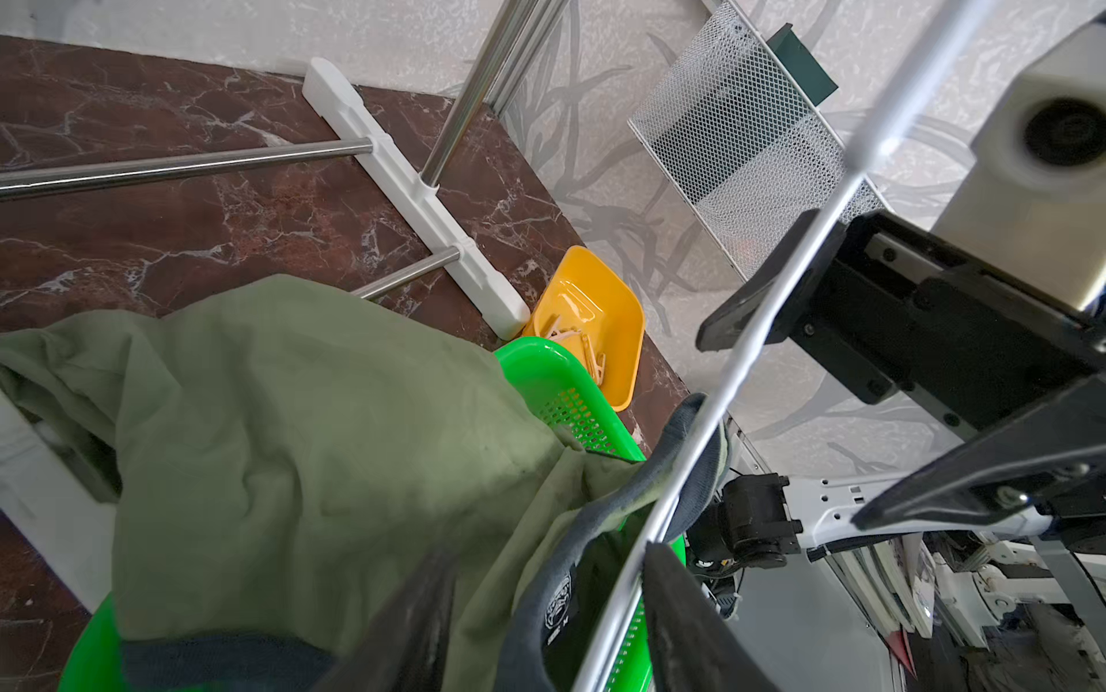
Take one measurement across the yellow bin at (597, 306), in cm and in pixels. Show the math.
Real span ≈ 17.4 cm
Edge pixels: (548, 286), (638, 360)
Apparent span = √((638 - 548)² + (360 - 286)²) = 117 px
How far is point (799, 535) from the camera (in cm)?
41.8
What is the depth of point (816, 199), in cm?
53.7
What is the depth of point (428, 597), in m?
0.07
